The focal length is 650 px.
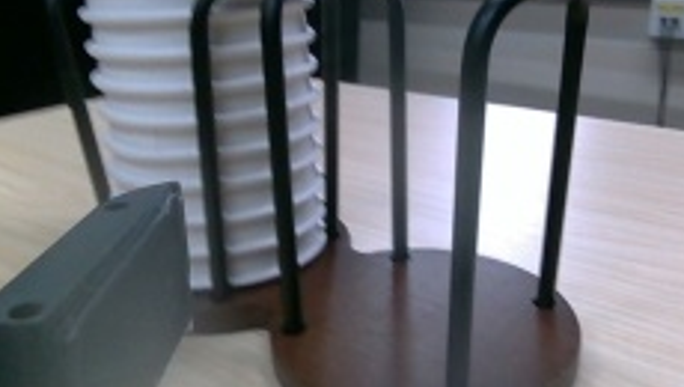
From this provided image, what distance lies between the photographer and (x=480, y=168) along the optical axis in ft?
0.511

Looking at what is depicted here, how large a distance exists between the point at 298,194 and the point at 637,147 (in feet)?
0.984

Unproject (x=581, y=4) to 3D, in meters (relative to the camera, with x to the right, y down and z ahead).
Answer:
(0.071, -0.056, 0.184)

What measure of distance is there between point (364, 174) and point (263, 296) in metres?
0.177

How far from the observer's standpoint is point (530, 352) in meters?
0.206

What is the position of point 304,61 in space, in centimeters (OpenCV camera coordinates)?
(-1.4, -5.1, 24.9)

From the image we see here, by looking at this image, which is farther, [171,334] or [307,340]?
[307,340]

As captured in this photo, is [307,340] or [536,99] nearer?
[307,340]

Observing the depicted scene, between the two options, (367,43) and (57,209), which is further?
(367,43)

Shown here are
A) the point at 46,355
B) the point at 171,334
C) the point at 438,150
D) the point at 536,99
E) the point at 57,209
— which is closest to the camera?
the point at 46,355

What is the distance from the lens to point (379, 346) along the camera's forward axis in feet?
0.702

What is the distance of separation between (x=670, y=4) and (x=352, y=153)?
1.171 m

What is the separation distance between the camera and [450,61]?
1683 millimetres

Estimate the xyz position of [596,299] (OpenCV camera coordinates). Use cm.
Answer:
(10.3, 4.3, 25.5)

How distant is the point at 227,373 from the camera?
0.732 ft

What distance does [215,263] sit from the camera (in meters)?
0.241

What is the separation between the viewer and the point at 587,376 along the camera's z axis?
0.211 metres

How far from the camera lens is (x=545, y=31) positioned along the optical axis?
151.6 cm

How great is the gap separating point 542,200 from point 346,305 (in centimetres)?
17.3

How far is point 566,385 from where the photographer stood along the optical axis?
0.650 ft

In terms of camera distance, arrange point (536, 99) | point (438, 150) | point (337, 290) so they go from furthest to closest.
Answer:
point (536, 99)
point (438, 150)
point (337, 290)

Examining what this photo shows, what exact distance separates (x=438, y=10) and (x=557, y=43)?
0.329 meters

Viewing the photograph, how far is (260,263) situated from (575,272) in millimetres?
136
